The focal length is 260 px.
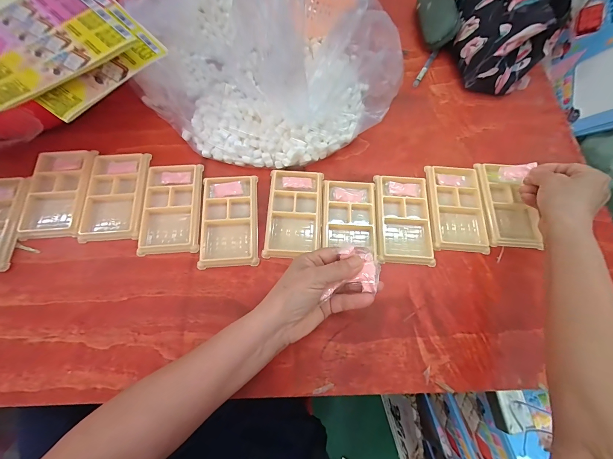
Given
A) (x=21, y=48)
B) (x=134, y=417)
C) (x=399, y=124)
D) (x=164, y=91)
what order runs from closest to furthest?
(x=134, y=417) → (x=21, y=48) → (x=164, y=91) → (x=399, y=124)

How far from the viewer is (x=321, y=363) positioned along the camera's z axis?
32.1cm

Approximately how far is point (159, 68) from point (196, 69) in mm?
65

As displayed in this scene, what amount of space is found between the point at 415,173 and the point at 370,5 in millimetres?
345

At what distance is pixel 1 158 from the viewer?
35.3 centimetres

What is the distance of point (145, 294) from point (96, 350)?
7.9 centimetres

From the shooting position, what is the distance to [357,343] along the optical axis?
13.05 inches

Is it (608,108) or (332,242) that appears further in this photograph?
(608,108)

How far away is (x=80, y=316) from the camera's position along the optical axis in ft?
1.07

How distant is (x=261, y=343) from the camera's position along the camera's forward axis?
0.25m

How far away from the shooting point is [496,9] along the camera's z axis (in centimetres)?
43.5

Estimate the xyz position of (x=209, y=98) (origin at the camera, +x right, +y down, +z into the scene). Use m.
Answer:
(-0.155, -0.210, 0.424)

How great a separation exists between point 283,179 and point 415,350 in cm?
29.0

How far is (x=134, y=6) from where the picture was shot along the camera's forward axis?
15.95 inches

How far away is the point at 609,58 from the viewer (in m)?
0.42

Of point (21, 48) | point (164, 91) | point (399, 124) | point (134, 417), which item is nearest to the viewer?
point (134, 417)

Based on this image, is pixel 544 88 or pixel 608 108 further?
pixel 544 88

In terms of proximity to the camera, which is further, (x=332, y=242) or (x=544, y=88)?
(x=544, y=88)

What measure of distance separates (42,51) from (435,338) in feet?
1.92

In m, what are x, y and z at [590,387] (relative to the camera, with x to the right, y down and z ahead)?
(0.240, 0.134, 0.224)

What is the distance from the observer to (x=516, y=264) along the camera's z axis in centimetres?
37.4

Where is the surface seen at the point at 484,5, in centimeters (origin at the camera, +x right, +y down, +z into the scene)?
(30.2, -38.1, 44.8)

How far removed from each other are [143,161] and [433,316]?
46.6 centimetres
